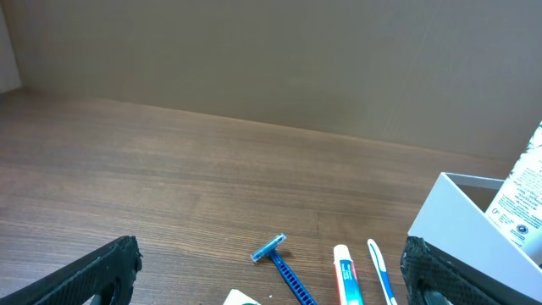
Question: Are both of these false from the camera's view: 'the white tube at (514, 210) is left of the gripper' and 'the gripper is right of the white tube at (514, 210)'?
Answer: Yes

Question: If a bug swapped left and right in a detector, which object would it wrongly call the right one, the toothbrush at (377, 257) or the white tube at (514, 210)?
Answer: The toothbrush

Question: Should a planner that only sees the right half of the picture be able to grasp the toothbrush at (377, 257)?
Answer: Yes

